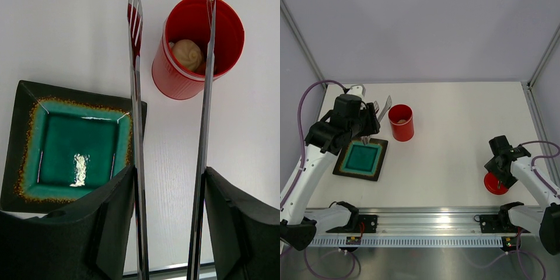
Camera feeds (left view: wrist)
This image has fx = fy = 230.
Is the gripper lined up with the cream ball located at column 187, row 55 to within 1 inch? No
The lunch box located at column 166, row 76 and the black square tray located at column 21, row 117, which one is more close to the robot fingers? The lunch box
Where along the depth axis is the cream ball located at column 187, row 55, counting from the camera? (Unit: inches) 14.6 inches
